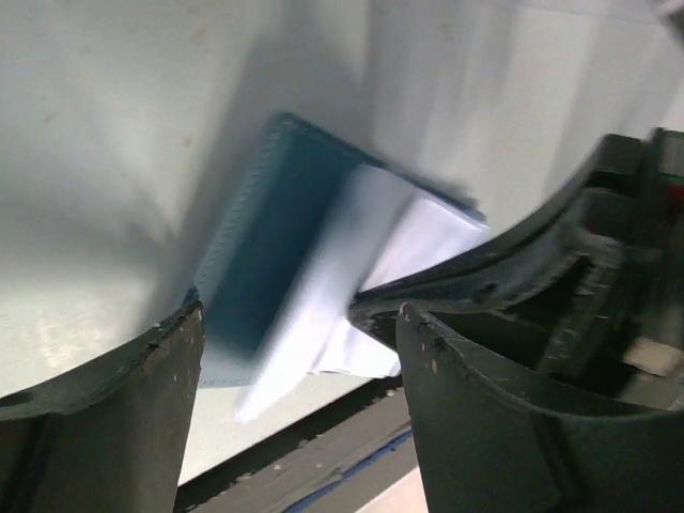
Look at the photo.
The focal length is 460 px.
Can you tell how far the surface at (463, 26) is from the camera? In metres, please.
about 0.180 metres
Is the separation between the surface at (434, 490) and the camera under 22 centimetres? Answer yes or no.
yes
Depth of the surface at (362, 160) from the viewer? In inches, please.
about 7.1 inches
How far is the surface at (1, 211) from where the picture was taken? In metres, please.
about 0.107 metres
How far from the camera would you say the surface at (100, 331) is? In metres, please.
about 0.141 metres
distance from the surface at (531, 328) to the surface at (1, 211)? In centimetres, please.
about 14.6 centimetres
